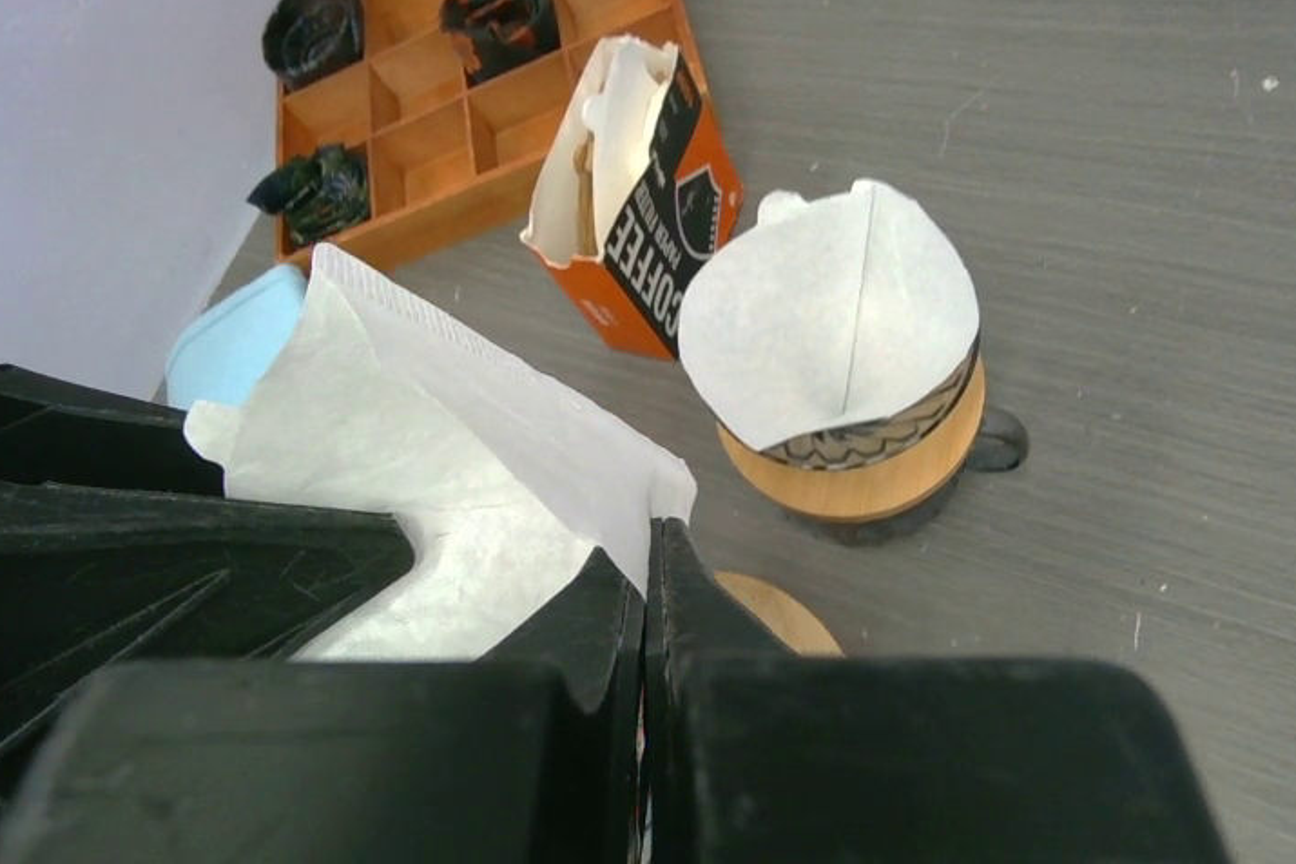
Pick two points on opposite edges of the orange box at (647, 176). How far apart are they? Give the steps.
Physical span ≈ 14.7 cm
Edge pixels: (585, 315), (693, 74)
Span in the image = √((693 − 585)² + (315 − 74)²) = 264 px
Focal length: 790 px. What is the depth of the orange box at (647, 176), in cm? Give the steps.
Distance = focal length × physical span / span in the image = 790 × 14.7 / 264 = 44.0 cm
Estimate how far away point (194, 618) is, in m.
0.150
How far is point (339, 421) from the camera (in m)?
0.151
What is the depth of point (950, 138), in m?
0.503
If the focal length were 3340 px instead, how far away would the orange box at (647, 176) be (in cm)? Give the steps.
Distance = focal length × physical span / span in the image = 3340 × 14.7 / 264 = 186.0 cm
